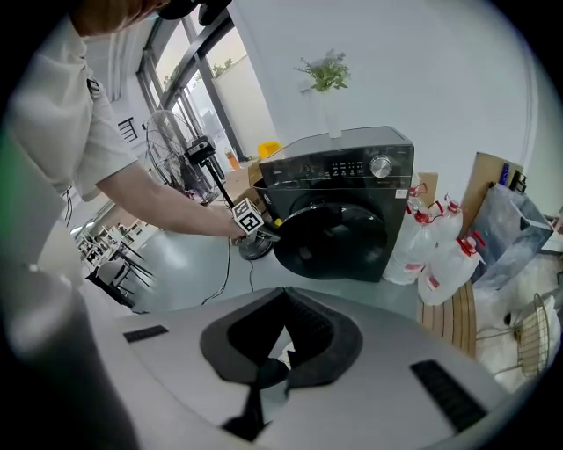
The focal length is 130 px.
<question>Verify: the machine at x=343, y=177 has smaller depth from the camera than pixel x=179, y=183. Write 1 for yes and 0 for no.</question>
<answer>1</answer>
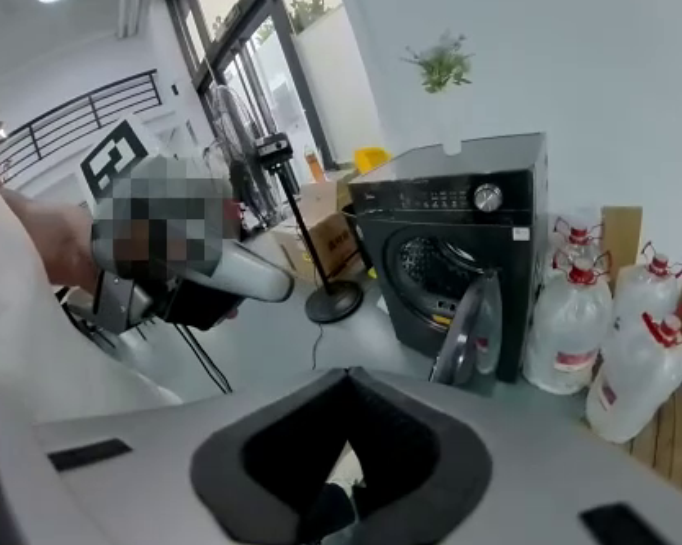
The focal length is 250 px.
<question>Verify: pixel x=404, y=365 has smaller depth from the camera than the washing machine at x=448, y=244. Write 1 for yes and 0 for no.</question>
<answer>0</answer>
